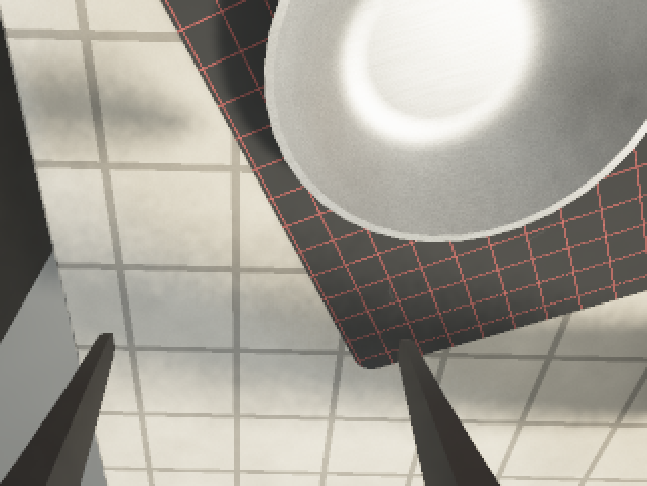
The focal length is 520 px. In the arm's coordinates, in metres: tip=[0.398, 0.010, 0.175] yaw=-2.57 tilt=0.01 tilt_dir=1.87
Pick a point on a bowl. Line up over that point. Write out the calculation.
Bowl: pixel (478, 37)
Going straight down, the gripper lands at: (261, 137)
Error right in the image ≈ 0.079 m
Error up in the image ≈ 0.045 m
Image right, in the arm's axes = (cos(yaw), sin(yaw)) = (cos(-2.57), sin(-2.57)) = (-0.841, -0.541)
Image up, in the arm's axes = (-sin(yaw), cos(yaw)) = (0.541, -0.841)
Move = error right × image right + error up × image up = 0.079 × (-0.841, -0.541) + 0.045 × (0.541, -0.841) = (-0.042, -0.081) m
Target = tip + move = (0.398, 0.010) + (-0.042, -0.081) = (0.356, -0.071) m
Length of the move = √((-0.042)² + (-0.081)²) = 0.091 m
Lined up before the move (within 0.02 m)? 0.091 ≥ 0.02, so no
